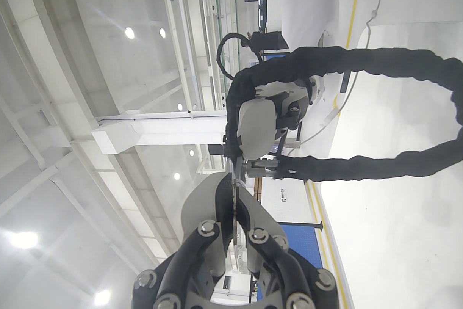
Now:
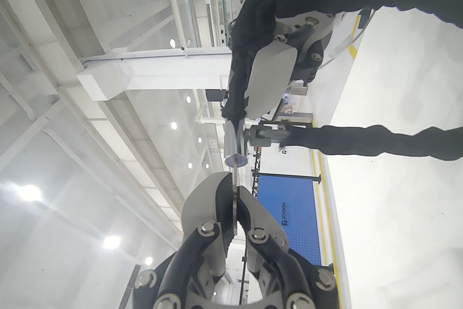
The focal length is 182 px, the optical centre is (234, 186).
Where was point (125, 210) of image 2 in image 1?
[120, 262]
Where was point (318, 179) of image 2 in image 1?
[320, 226]
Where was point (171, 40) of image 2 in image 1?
[179, 104]
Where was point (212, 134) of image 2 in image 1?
hidden
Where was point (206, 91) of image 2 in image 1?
[209, 146]
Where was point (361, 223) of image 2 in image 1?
[366, 269]
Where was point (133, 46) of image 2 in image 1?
[145, 109]
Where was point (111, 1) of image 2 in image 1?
[129, 73]
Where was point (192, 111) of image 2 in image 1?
[194, 163]
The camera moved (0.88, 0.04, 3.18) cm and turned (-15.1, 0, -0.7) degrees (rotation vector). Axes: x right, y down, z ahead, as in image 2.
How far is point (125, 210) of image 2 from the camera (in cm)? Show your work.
Match in image 1: (120, 262)
Lens distortion: small
With the camera's turn undone = (120, 262) rotated by (15.1, 0, 0.7) degrees = (127, 209)
Shift in x = 127 − 125 = 2 px, too small to triangulate
Estimated depth ≈ 518.3 cm
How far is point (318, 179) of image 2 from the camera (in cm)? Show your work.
Match in image 1: (320, 226)
Lens distortion: small
With the camera's turn undone = (320, 226) rotated by (15.1, 0, 0.7) degrees = (318, 178)
Shift in y = 178 − 179 = -1 px, too small to triangulate
Estimated depth ≈ 295.6 cm
